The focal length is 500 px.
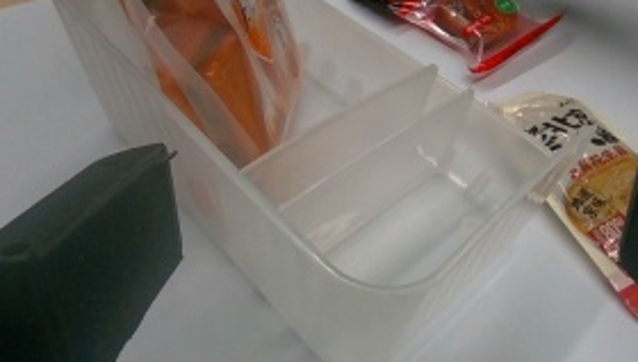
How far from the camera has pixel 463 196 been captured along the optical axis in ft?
0.90

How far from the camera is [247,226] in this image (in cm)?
18.0

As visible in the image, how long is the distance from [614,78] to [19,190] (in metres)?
0.40

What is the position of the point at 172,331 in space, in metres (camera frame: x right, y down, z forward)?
(-0.063, 0.065, 0.220)

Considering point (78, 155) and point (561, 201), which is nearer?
point (561, 201)

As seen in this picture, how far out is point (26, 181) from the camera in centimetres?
27.4

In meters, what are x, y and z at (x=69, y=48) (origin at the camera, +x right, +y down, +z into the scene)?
(-0.168, -0.090, 0.352)

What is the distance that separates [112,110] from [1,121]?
0.08 m

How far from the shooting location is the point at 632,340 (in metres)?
0.22

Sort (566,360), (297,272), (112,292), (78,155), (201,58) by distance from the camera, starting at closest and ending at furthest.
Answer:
(112,292) → (297,272) → (201,58) → (566,360) → (78,155)

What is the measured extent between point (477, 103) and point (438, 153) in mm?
35

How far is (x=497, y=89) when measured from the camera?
33.8 cm

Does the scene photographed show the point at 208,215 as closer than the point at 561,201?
Yes

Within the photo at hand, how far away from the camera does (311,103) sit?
0.32 meters

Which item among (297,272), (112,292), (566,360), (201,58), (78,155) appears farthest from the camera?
(78,155)

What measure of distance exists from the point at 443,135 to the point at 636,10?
1.036ft

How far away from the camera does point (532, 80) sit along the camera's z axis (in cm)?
34.7

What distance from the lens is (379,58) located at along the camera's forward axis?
28.5 cm

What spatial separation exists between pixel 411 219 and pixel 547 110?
5.00 inches

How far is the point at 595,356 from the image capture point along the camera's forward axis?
21.2 cm

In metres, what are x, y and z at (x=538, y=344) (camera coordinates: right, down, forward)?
(0.100, 0.075, 0.216)

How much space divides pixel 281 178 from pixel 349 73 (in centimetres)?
11.8

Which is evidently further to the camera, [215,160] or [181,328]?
[181,328]
